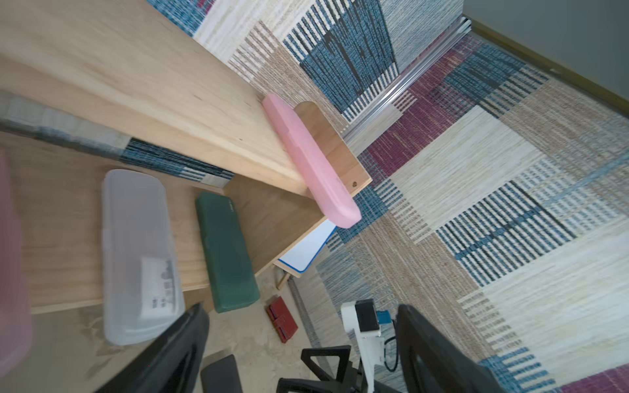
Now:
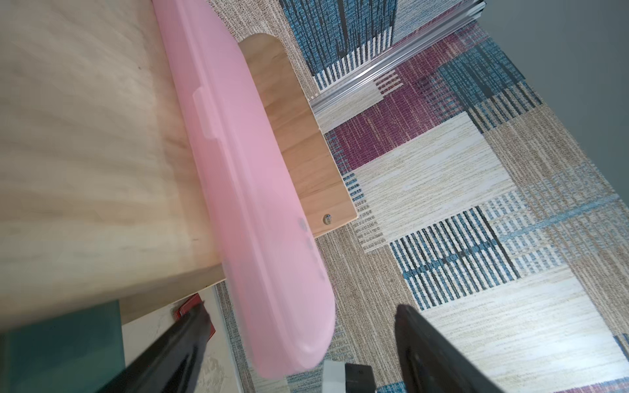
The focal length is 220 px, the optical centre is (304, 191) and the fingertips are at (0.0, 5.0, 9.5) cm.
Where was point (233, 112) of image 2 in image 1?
[300, 137]
